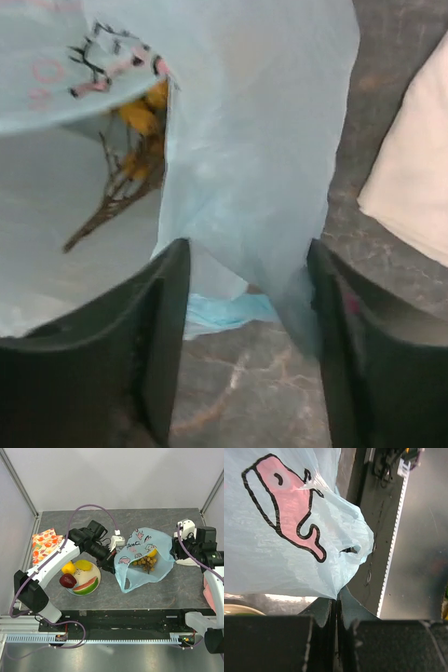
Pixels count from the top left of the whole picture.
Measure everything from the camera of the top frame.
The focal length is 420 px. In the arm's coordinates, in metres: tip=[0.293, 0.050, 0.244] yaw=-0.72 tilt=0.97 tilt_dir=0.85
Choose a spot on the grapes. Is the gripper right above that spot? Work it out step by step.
Grapes: at (132, 163)
Spot straight below the gripper: (248, 248)
Gap right in the picture ≈ -0.104 m
Gap up in the picture ≈ 0.067 m
Picture right, in the arm's axes = (cos(yaw), sin(yaw)) = (cos(-0.72), sin(-0.72)) = (0.752, -0.659)
Picture up, in the arm's axes = (-sin(yaw), cos(yaw)) = (0.659, 0.752)
Move = gap right · picture right + gap up · picture up = -0.104 · (0.752, -0.659) + 0.067 · (0.659, 0.752) = (-0.034, 0.119) m
Goal = tip + move = (0.293, 0.050) + (-0.034, 0.119) = (0.259, 0.169) m
Length of the move = √((-0.034)² + 0.119²) = 0.124 m
Lined up (within 0.02 m)? 0.124 ≥ 0.02, so no
